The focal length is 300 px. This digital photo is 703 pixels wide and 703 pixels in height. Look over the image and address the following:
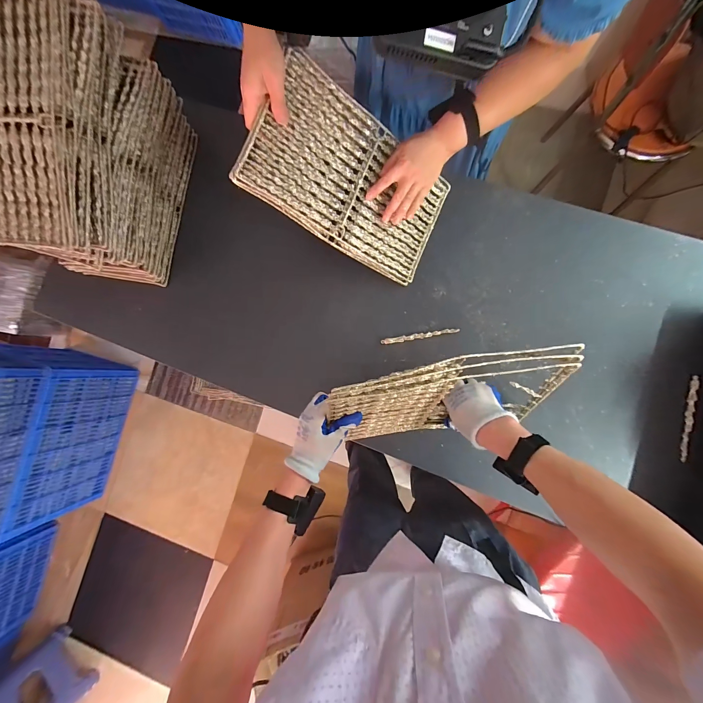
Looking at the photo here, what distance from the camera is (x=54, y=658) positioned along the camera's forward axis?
1306mm

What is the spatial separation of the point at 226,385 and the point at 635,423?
0.850m

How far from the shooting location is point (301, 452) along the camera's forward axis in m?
0.447

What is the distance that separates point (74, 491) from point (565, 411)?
1783 mm

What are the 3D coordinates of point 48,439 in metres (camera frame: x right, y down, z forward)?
(-1.123, 0.326, 1.105)

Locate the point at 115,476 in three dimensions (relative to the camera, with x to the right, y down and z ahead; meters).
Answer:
(-1.105, 0.585, 1.398)

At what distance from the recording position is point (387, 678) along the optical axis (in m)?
0.227

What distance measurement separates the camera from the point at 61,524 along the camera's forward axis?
141.0 cm

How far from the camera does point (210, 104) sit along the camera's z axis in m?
1.249

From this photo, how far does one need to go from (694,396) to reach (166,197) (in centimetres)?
111.9

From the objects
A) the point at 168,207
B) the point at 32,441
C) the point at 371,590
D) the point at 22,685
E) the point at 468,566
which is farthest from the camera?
the point at 22,685

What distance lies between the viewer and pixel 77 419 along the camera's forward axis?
1210 mm

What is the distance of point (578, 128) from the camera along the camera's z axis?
4.029 feet

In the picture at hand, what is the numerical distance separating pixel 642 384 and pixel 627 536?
1.330ft

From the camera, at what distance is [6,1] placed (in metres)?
0.409

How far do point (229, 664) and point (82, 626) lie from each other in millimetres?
1806

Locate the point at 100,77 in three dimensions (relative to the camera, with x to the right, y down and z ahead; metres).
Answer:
(-0.399, -0.436, 0.475)

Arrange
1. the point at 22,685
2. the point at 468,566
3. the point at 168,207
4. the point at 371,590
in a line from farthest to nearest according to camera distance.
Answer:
the point at 22,685 > the point at 168,207 > the point at 468,566 > the point at 371,590

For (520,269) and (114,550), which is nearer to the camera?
(520,269)

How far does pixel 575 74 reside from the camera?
1.302 meters

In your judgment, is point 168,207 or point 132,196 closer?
point 132,196

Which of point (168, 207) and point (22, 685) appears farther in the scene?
point (22, 685)

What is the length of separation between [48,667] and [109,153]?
2.068 m
